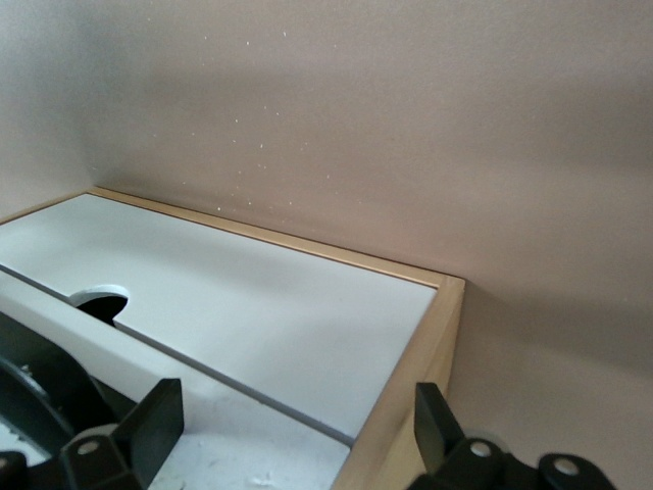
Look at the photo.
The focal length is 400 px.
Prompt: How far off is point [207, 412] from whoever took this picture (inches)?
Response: 5.8 in.

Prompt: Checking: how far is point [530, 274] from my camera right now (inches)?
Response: 7.6 in.

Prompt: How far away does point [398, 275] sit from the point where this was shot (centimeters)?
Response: 22.0 cm.

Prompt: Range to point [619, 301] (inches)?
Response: 7.1 in.

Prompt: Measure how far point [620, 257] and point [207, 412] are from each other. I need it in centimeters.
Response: 18.3 cm.

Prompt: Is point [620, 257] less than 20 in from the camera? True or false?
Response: True.

